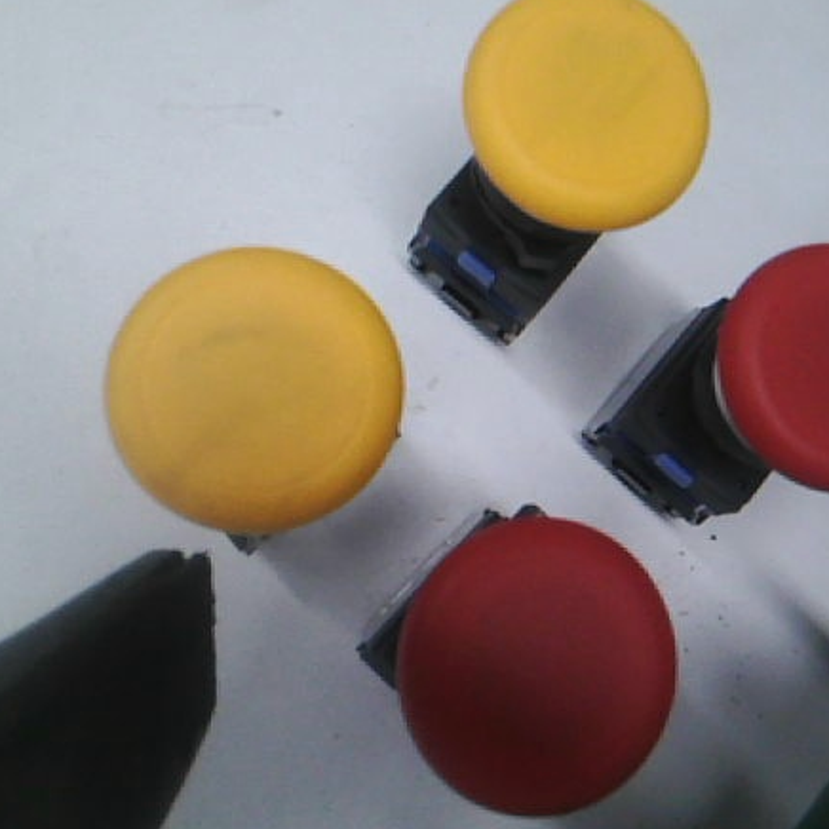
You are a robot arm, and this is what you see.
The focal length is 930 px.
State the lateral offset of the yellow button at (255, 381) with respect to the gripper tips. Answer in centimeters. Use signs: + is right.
-3.6
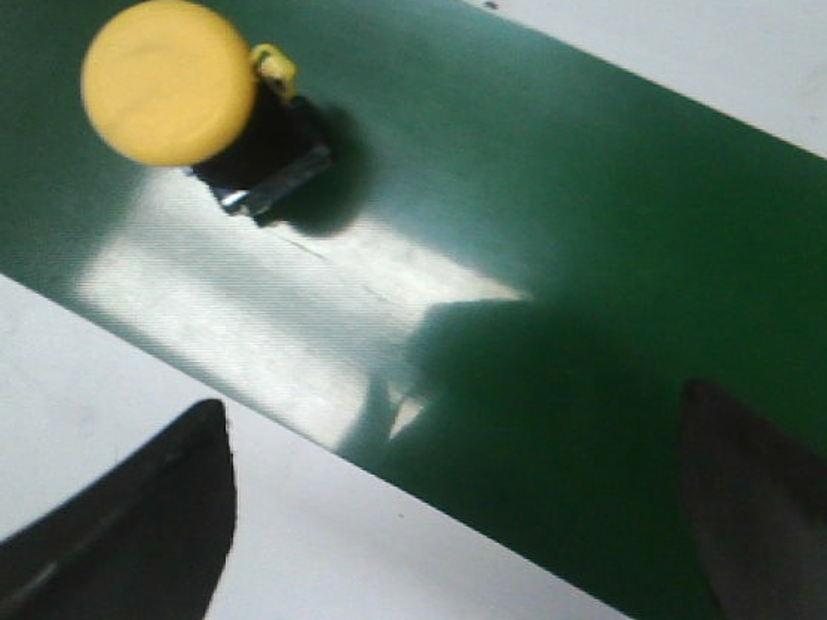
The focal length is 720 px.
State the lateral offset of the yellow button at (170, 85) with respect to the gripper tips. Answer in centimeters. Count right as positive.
-6.1
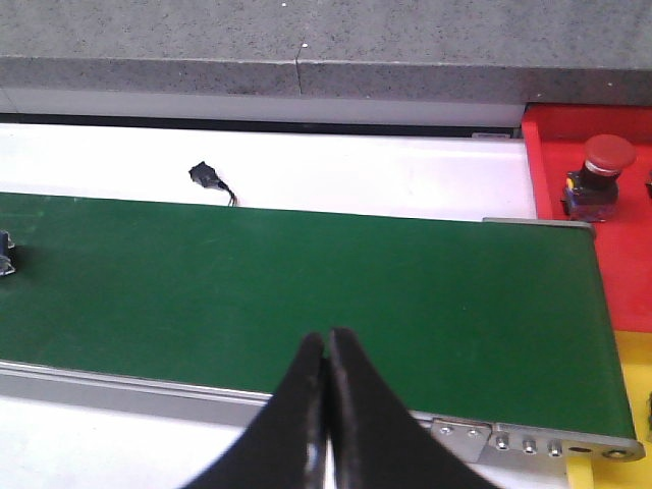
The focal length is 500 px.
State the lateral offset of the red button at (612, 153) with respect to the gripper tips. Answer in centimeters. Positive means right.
22.2
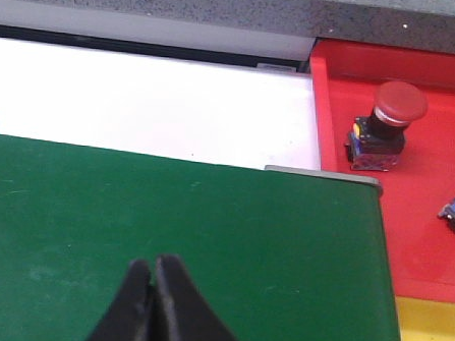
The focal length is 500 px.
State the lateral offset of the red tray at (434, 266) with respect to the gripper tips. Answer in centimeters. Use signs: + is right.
20.3
